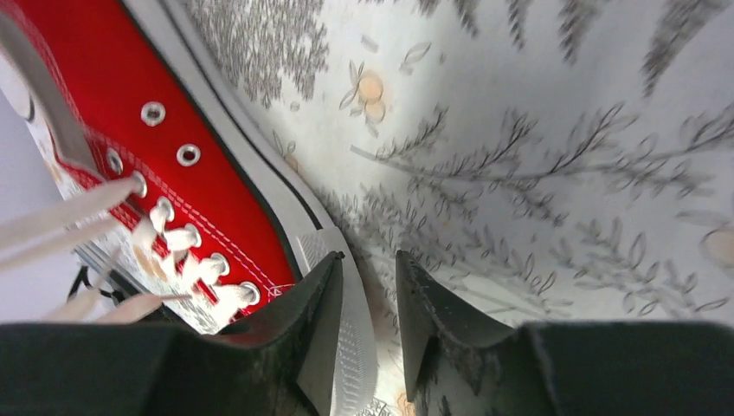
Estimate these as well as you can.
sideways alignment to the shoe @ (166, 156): Left: 8 cm
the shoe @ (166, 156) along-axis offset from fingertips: 3 cm
